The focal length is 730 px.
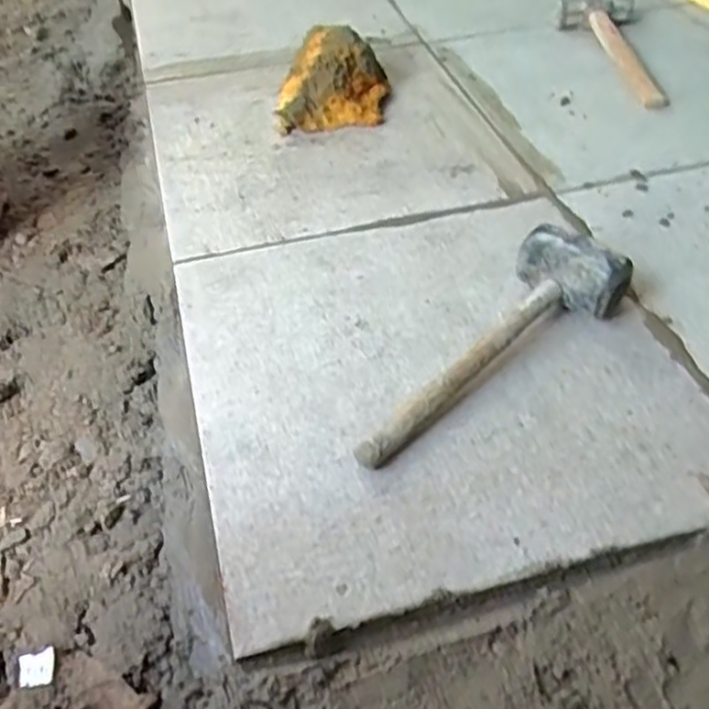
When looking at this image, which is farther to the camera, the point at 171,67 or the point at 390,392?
the point at 171,67

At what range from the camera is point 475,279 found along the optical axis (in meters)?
0.690

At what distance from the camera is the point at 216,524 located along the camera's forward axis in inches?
20.23

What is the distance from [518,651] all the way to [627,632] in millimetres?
70

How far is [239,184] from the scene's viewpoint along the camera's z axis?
2.734ft

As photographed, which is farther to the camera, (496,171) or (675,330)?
(496,171)

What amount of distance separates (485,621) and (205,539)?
20.0 centimetres

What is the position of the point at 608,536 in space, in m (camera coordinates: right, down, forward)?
(0.175, 0.125, 0.501)

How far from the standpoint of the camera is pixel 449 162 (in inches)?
33.37

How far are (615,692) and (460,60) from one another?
876 mm

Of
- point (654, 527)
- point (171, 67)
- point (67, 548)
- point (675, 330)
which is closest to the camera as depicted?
point (654, 527)

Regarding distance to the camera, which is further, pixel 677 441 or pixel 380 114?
pixel 380 114

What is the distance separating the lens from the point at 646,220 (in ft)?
2.507

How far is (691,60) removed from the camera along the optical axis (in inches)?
39.19

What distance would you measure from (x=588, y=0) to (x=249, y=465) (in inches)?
36.64

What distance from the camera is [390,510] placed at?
518 mm

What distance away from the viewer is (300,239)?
75.5 cm

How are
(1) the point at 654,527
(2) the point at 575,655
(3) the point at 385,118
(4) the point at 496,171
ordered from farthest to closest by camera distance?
1. (3) the point at 385,118
2. (4) the point at 496,171
3. (1) the point at 654,527
4. (2) the point at 575,655

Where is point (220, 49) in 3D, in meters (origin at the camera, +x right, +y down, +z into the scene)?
(-0.244, -0.556, 1.323)

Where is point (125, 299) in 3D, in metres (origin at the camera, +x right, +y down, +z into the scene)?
(-0.235, -0.056, 0.748)

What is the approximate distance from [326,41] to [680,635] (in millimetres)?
797

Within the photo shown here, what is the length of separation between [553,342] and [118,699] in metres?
0.436

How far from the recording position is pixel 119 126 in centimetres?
103.5
